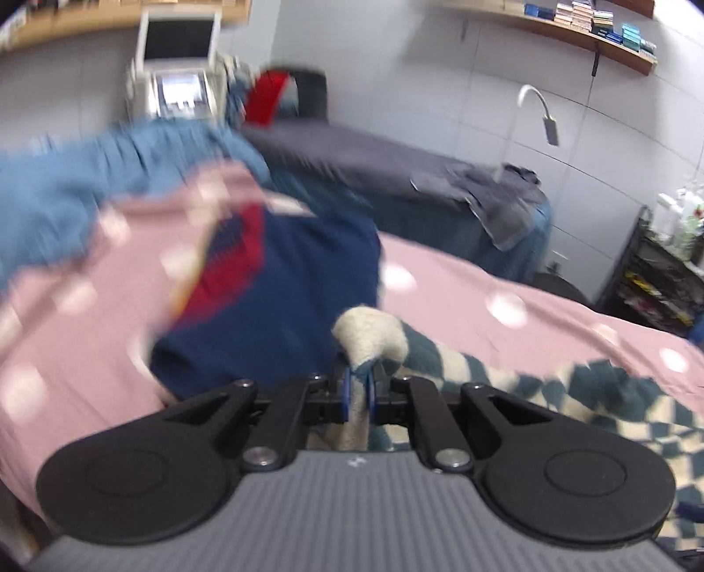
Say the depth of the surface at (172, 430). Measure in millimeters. 65 millimeters
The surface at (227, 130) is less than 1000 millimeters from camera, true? yes
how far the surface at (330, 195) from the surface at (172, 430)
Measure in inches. 45.9 inches
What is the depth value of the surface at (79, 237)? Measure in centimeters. 35.9 centimeters
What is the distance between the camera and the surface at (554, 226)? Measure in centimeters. 130.1 centimeters
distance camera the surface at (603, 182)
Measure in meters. 1.069 meters
